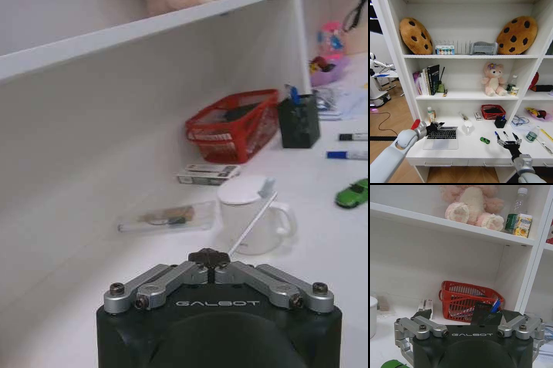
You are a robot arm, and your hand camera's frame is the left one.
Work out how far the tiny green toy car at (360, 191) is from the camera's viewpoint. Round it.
48 centimetres
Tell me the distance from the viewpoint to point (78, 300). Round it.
49 centimetres
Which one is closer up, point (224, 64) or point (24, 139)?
point (24, 139)
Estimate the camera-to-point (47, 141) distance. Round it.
55 centimetres
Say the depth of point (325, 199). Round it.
52 centimetres
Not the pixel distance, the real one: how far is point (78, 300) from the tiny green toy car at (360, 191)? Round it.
49 centimetres
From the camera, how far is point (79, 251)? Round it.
61 centimetres
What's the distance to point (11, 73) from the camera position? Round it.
28 centimetres
